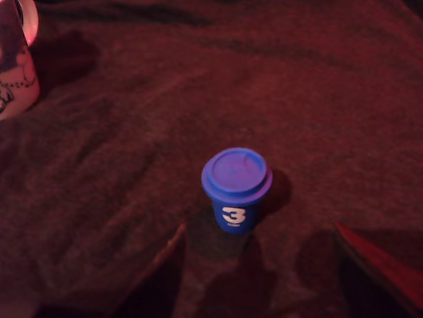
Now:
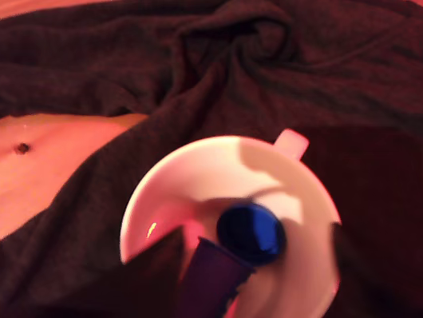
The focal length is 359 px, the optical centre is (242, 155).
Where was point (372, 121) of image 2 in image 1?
[128, 20]
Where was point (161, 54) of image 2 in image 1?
out of view
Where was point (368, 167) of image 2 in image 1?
[121, 40]
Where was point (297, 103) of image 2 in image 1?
[72, 20]
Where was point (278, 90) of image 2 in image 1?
[57, 15]
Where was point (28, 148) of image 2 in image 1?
out of view
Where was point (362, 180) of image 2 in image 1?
[115, 46]
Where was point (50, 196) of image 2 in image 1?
out of view
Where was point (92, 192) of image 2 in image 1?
out of view
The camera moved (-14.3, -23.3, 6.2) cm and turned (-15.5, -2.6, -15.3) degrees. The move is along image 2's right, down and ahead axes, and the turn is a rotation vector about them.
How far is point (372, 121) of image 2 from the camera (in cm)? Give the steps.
Same point in image 1: (128, 20)
Lens distortion: small
With the camera's turn undone = (128, 20) rotated by (15.5, 2.6, 15.3) degrees = (188, -132)
Disparity in y = -132 - 121 = -253 px
Pixels from centre = -132 - 155 = -287 px
Depth = (focal length · move down - pixels from centre · move ahead) / disparity = (359 · (-23.3) - (-287) · 6.2) / (-253) = (-8364.7 - (-1779.4)) / (-253) = -6585.3 / (-253) = 26.0 cm
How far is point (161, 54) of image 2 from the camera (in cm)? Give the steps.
Same point in image 1: out of view, so can't triangulate
Estimated depth ≈ 25.3 cm
